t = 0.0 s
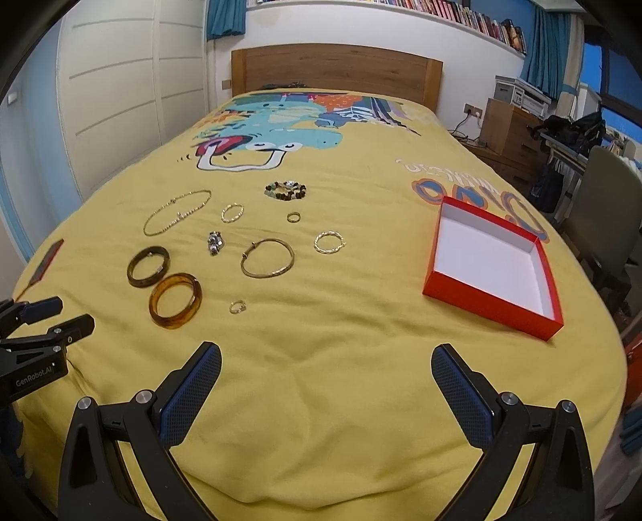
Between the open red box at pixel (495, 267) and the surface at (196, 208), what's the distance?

Roughly 506 mm in a straight line.

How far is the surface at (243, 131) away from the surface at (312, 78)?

About 1108 mm apart.

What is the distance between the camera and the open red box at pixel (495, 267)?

I'd say 314 mm.

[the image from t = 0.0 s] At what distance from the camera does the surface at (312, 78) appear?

Its depth is about 1375 mm.

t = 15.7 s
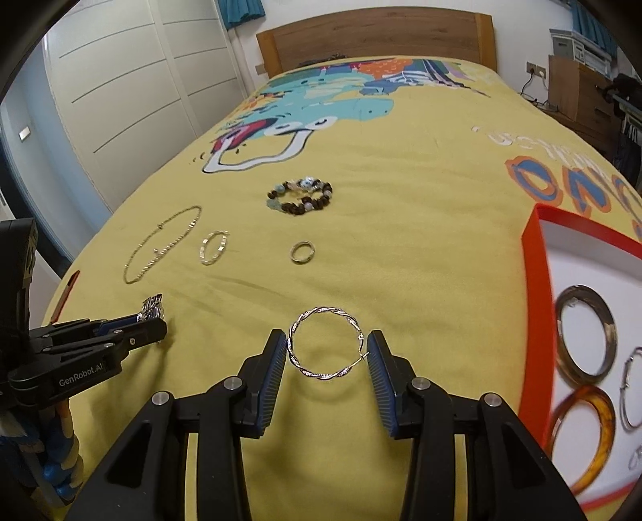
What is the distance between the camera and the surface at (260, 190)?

Looks like 287 mm.

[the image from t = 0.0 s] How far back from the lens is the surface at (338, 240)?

Looks like 333 mm.

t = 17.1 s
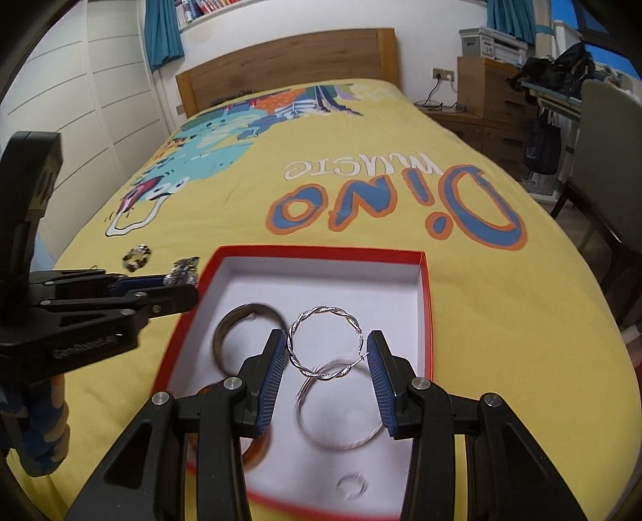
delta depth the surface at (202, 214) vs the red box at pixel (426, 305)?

192 mm.

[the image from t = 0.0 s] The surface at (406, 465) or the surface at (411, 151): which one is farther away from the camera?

Farther: the surface at (411, 151)

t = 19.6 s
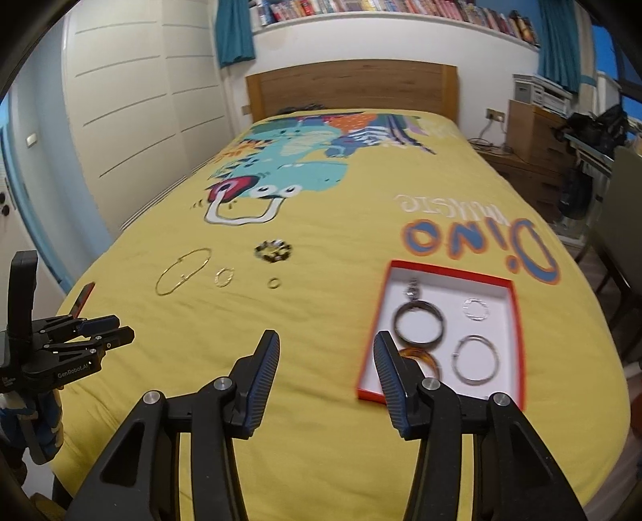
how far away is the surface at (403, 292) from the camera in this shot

Somewhere near 359 mm.

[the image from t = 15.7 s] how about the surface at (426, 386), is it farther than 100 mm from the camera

Nope

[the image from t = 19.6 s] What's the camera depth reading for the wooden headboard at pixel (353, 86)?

It's roughly 1372 mm from the lens.

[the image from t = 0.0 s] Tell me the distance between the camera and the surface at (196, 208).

I'd say 387 mm.

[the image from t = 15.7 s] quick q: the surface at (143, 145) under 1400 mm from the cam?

Yep

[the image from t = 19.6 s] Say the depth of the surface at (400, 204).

Roughly 545 mm.

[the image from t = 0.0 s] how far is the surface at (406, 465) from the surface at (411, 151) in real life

It comes to 778 mm.

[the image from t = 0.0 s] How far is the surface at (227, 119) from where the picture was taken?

Close to 967 mm.

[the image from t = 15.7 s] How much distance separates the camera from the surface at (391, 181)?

I'd estimate 235 mm.

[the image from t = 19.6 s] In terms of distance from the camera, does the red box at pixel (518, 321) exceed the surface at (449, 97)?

Nope

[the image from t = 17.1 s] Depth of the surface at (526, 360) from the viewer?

The camera is 146 mm from the surface at (526, 360).

